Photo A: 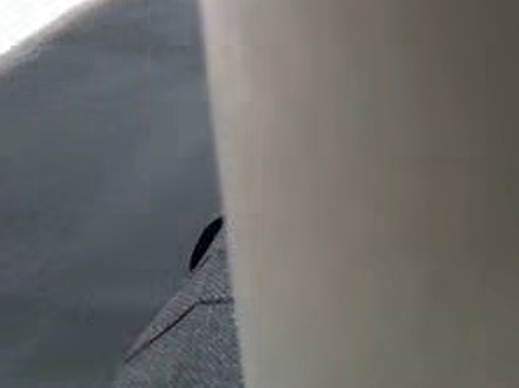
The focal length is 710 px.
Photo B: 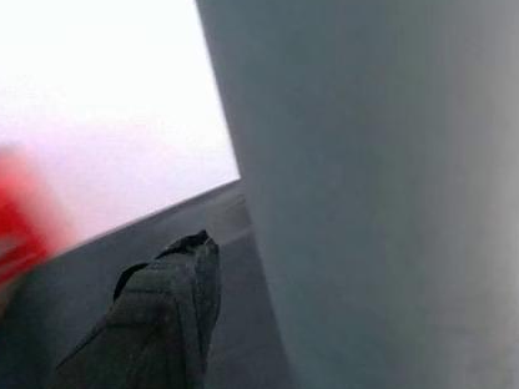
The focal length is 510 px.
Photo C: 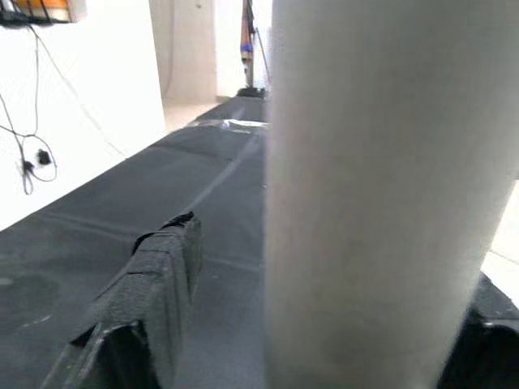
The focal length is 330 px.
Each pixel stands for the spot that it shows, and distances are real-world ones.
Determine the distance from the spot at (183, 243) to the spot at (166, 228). ~0.5 in
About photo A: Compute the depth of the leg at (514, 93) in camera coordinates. ~1.6 in
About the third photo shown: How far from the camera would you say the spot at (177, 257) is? ~3.0 in
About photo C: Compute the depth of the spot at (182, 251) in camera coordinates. ~3.2 in
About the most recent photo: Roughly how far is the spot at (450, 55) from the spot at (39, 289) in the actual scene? ~10.4 in
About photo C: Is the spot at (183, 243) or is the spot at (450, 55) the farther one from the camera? the spot at (183, 243)
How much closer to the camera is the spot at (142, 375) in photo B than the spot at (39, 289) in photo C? 6.2 in
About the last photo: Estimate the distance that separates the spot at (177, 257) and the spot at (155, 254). ~0.2 in
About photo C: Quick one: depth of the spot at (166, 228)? ~3.6 in
